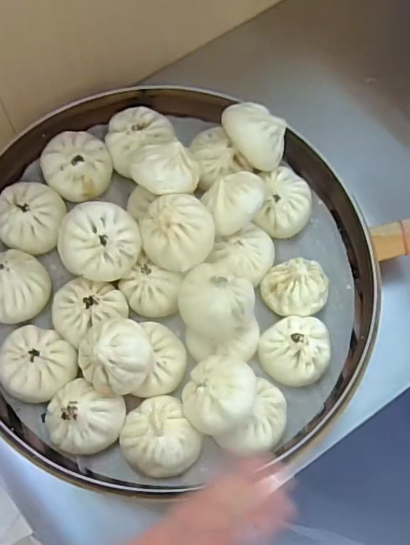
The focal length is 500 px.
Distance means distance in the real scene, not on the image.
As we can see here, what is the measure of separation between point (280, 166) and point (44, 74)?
1.069 feet

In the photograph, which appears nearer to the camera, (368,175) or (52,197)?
(52,197)

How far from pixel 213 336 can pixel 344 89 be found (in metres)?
0.508

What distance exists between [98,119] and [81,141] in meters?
0.061

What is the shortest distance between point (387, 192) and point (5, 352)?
59.2cm

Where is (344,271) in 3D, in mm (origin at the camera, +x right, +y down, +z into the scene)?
(177, 7, 651)

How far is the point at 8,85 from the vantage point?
2.264ft

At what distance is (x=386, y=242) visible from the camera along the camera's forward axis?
69.1cm

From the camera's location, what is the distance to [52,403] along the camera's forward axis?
1.752 feet

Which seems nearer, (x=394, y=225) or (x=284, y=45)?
(x=394, y=225)

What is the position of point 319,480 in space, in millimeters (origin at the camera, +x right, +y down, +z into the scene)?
(353, 645, 1425)

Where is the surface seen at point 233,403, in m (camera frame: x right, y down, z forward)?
(0.030, 0.139, 0.498)

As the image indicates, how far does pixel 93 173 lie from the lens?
65.7cm

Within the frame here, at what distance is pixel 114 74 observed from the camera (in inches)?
30.99

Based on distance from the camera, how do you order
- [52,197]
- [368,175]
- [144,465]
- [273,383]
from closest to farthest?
[144,465]
[273,383]
[52,197]
[368,175]

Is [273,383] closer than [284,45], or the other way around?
[273,383]

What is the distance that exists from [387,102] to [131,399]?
62.6 cm

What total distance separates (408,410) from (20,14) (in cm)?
131.2

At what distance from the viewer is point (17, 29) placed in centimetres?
64.0

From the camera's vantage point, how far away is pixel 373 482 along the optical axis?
1.381 metres

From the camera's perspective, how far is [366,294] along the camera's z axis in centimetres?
63.2

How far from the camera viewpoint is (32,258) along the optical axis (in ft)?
2.004

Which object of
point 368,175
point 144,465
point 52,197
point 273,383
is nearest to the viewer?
point 144,465
